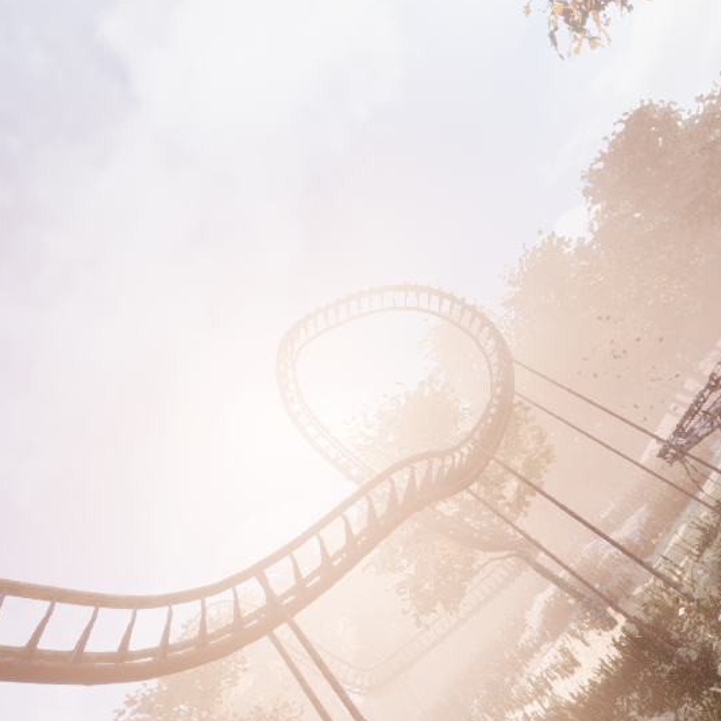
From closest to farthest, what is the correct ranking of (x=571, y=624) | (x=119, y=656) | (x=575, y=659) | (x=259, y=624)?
(x=119, y=656), (x=259, y=624), (x=575, y=659), (x=571, y=624)

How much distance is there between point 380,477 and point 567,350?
193ft

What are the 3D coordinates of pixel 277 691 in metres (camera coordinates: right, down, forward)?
(-10.82, 42.93, 58.21)

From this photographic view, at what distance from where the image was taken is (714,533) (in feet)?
63.1

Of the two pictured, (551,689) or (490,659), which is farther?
(490,659)

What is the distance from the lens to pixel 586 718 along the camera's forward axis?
64.6 ft

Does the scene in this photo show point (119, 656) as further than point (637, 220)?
No

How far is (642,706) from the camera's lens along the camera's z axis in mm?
14918

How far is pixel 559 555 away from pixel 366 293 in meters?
49.0

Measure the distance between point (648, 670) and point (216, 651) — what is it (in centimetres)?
1486

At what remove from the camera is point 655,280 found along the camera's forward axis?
7411cm

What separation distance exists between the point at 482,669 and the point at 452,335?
50171 millimetres

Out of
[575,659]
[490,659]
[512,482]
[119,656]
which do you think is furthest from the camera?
[512,482]

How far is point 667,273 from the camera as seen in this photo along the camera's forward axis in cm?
7949

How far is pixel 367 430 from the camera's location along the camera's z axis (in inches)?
1502

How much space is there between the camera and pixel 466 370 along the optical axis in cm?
7599

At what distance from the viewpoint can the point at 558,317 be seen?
71297mm

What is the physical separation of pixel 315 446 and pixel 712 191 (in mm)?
58872

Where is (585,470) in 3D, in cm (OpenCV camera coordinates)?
(3603, 1751, 7100)

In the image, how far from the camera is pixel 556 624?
110 ft

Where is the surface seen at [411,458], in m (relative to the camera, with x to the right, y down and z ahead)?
(1.68, 3.23, 14.61)

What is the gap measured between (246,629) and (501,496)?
20.2 meters

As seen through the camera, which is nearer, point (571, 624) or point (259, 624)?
point (259, 624)
